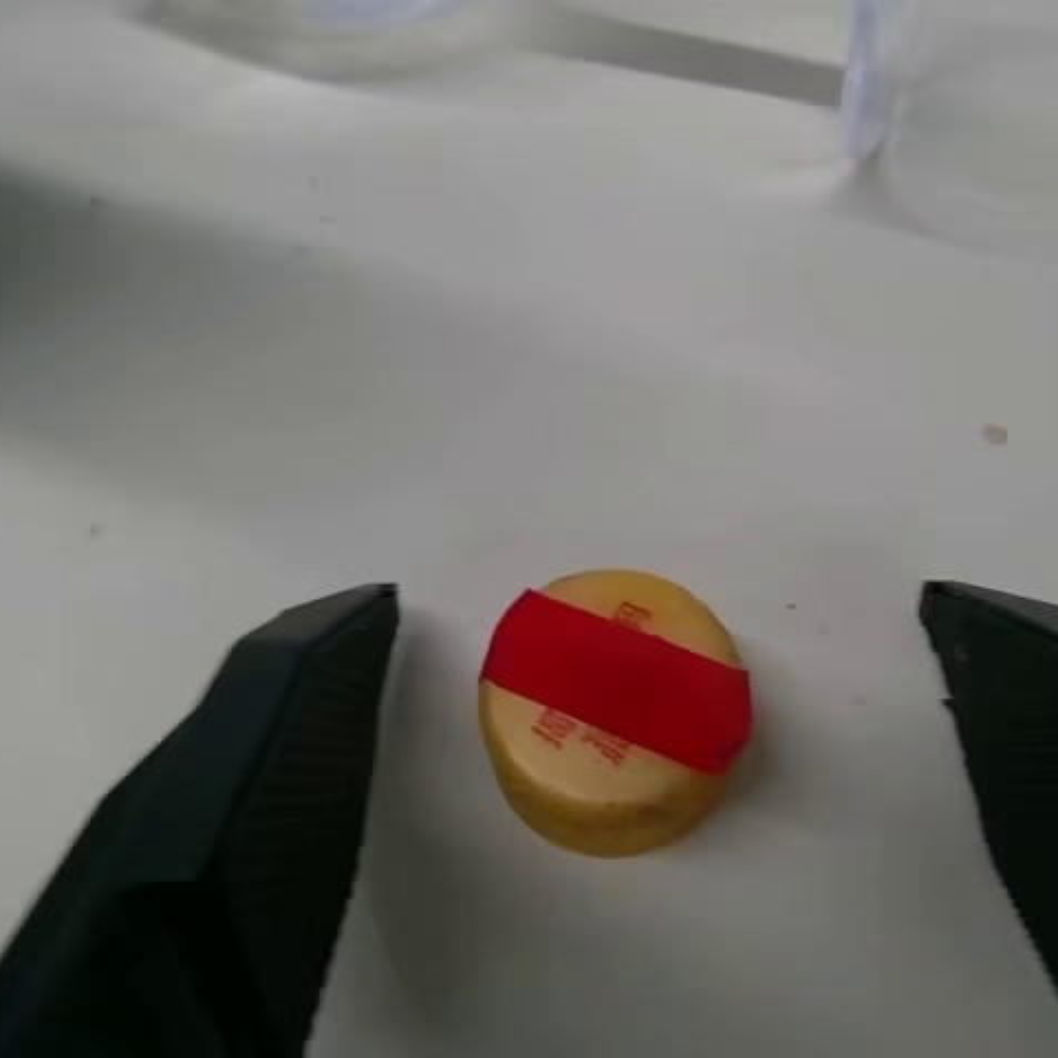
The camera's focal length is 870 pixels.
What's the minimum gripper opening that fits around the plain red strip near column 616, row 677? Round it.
~1 centimeter.
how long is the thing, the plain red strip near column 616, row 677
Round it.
~3 centimeters.
